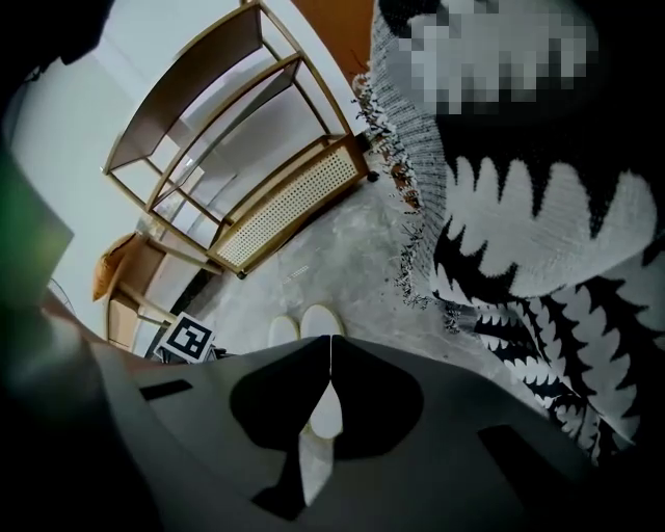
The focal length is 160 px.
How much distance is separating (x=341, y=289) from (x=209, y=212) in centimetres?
74.4

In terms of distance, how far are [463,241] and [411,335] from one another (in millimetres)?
232

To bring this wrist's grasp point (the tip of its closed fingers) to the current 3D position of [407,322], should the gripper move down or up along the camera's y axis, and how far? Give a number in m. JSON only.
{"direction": "down", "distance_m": 0.055}

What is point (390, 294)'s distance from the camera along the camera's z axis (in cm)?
30.1

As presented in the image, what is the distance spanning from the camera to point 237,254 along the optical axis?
534mm

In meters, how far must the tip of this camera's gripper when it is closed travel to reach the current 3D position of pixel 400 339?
0.205

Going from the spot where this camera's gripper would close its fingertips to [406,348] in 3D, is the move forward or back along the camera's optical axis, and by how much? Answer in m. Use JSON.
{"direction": "forward", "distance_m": 0.128}

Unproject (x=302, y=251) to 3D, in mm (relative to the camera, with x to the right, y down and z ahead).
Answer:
(-101, -34, 514)

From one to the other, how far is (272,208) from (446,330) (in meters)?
0.542

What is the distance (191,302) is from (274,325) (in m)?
1.000

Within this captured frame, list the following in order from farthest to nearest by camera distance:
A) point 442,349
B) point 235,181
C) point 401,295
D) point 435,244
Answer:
point 235,181 → point 401,295 → point 442,349 → point 435,244

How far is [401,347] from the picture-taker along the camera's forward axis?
9.42 inches

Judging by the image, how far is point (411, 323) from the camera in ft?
0.827

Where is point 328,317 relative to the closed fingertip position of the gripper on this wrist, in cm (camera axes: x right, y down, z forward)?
(-0.2, 6.3, 21.5)

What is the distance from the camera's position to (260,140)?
0.548 meters

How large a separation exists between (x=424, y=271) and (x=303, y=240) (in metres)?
0.465

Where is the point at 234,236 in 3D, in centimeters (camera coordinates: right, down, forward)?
(-34.1, -8.9, 48.7)

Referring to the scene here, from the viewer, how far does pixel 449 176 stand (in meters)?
0.065

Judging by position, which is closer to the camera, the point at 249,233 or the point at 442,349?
the point at 442,349

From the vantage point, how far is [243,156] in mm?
560

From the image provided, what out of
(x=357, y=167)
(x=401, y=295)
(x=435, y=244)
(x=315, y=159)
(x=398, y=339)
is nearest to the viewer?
(x=435, y=244)

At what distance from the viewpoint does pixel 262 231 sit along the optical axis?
51.1 cm

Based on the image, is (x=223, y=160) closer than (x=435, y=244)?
No

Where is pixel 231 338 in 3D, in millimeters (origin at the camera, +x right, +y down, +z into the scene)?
(-364, 271, 472)

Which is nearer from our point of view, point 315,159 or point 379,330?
point 379,330

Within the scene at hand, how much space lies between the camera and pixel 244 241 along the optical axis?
1.685 ft

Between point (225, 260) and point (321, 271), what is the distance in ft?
1.288
